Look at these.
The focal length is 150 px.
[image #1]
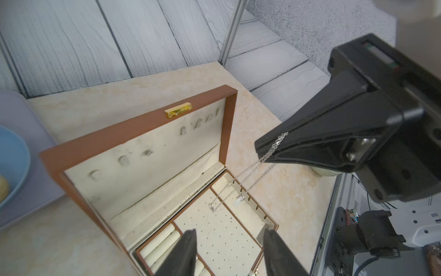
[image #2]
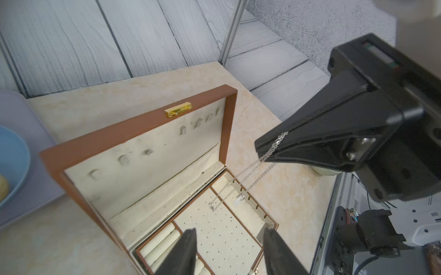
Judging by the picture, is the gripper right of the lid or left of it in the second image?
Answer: Right
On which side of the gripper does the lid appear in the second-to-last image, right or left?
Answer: Left
